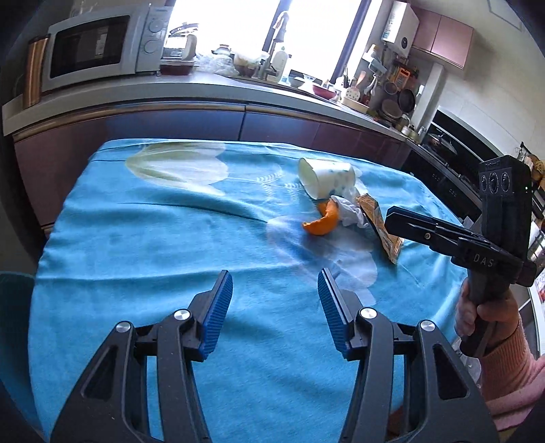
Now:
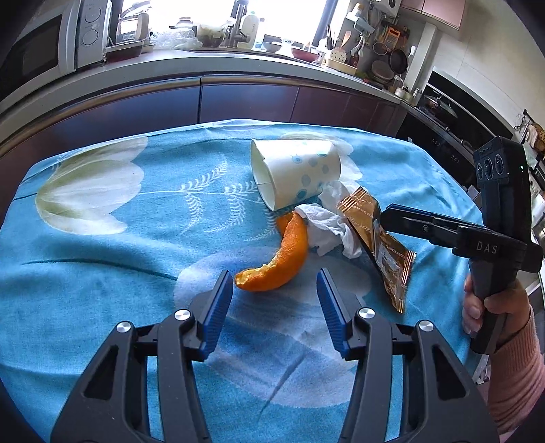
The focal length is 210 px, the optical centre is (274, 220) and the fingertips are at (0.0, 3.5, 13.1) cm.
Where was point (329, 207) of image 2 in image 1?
[349, 200]
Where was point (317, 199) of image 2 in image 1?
[342, 195]
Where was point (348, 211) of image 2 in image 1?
[360, 202]
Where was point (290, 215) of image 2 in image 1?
[327, 201]
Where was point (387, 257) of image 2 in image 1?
[383, 233]
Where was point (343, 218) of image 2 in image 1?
[358, 206]
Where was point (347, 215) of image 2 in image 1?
[360, 204]
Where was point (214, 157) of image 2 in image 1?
[274, 166]
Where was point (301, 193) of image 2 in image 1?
[332, 191]
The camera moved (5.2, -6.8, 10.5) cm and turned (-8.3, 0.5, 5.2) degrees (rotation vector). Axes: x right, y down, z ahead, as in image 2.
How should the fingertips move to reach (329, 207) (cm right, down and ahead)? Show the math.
Same point in image 1: (349, 200)
Lens distortion: small
Without the rotation = (349, 200) rotated by (8.3, -0.5, -5.2) degrees = (345, 162)
Disparity in y = 162 - 207 = -45 px
Pixels from centre = 162 - 220 = -58 px
Depth = (focal length · move down - pixels from centre · move ahead) / disparity = (210 · (-6.8) - (-58) · 10.5) / (-45) = (-1428 - (-609)) / (-45) = -819 / (-45) = 18.2 cm
Right of the camera ≈ 4.9 cm
Down from the camera ≈ -1.2 cm
Offset = (right, down, depth) - fingertips = (4.9, -1.2, 18.2) - (0.0, 3.5, 13.1) = (4.9, -4.7, 5.1) cm
If I closed now, would that point be between the fingertips? no
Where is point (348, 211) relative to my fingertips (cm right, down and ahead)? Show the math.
Same point in image 1: (360, 202)
Lens distortion: small
Without the rotation = (360, 202) rotated by (8.3, -0.5, -5.2) degrees = (357, 163)
Disparity in y = 163 - 211 = -48 px
Pixels from centre = 163 - 220 = -57 px
Depth = (focal length · move down - pixels from centre · move ahead) / disparity = (210 · (-6.8) - (-57) · 10.5) / (-48) = (-1428 - (-598.5)) / (-48) = -829.5 / (-48) = 17.3 cm
Right of the camera ≈ 6.3 cm
Down from the camera ≈ -0.8 cm
Offset = (right, down, depth) - fingertips = (6.3, -0.8, 17.3) - (0.0, 3.5, 13.1) = (6.3, -4.3, 4.2) cm
If I closed now, would that point be between the fingertips? no
